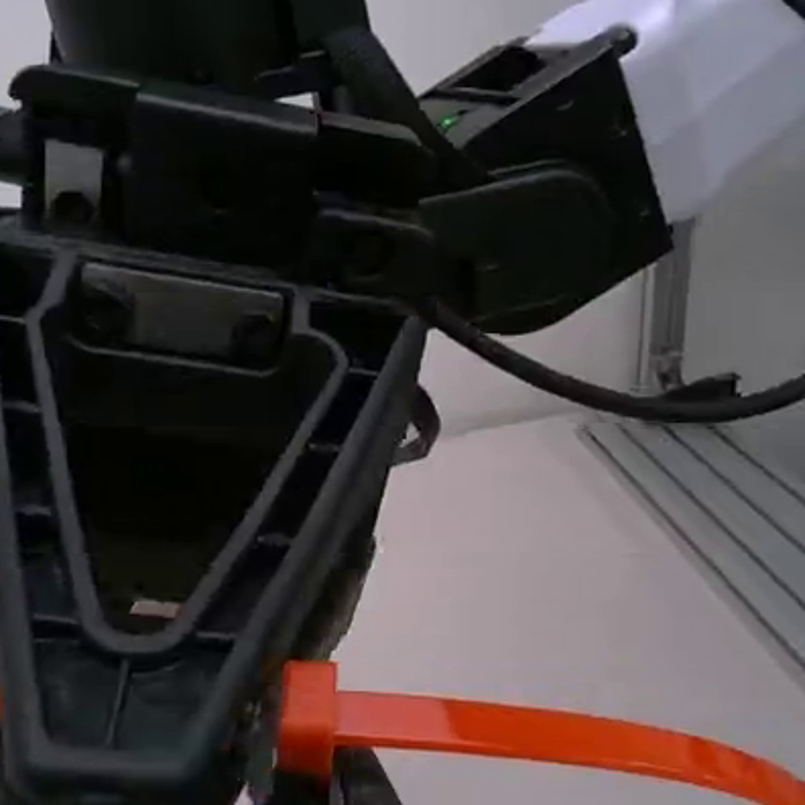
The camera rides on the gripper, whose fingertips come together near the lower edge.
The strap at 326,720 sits 2 centimeters from the gripper's fingertips.
